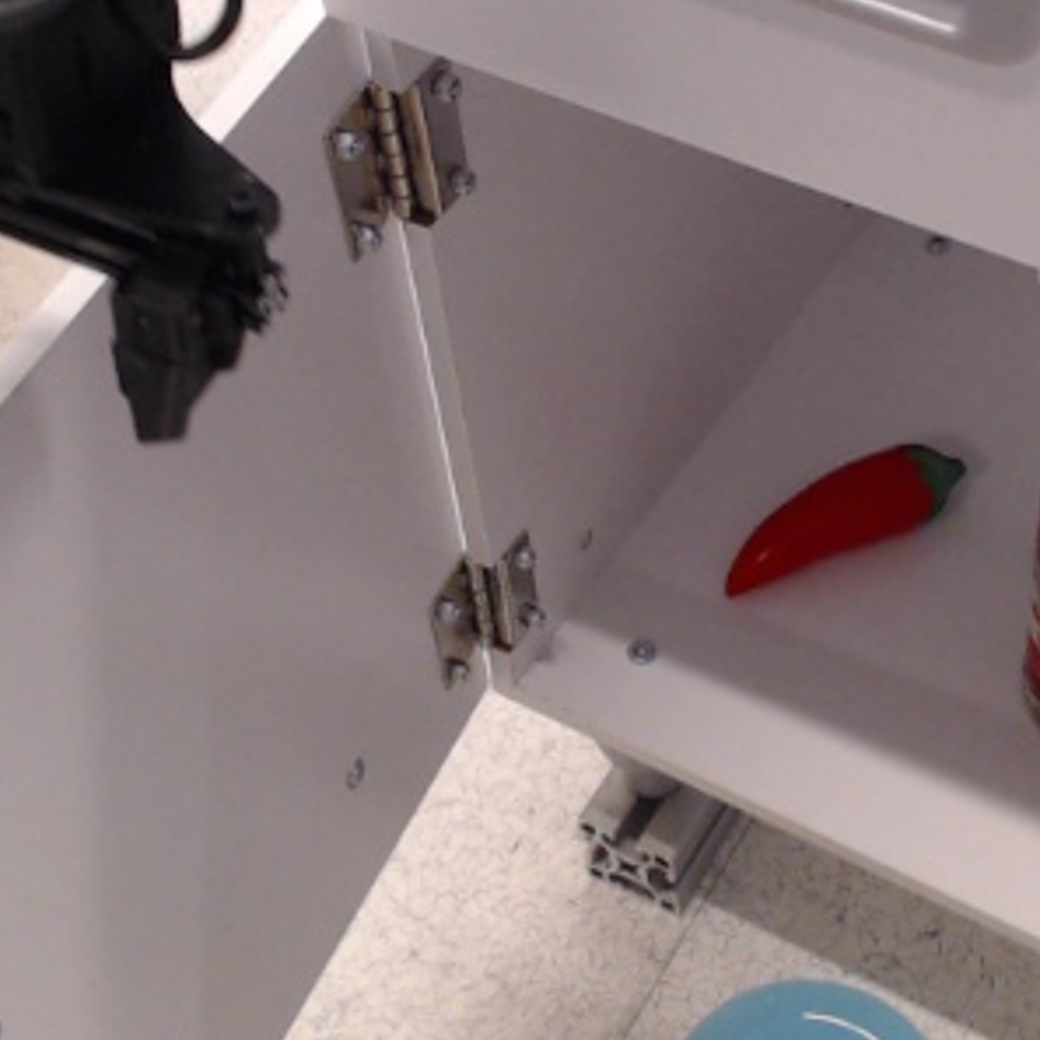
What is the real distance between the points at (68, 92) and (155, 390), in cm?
6.4
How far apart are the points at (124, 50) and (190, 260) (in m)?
0.039
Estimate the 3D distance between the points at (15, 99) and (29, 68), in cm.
0.8
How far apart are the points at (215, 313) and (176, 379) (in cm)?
1.5
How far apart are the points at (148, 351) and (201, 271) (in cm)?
2.1
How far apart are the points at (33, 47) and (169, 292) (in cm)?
5.2
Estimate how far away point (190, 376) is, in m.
0.396
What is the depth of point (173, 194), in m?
0.374
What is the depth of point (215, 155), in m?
0.381
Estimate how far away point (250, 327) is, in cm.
39.1
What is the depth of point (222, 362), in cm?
42.9
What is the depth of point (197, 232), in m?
0.371
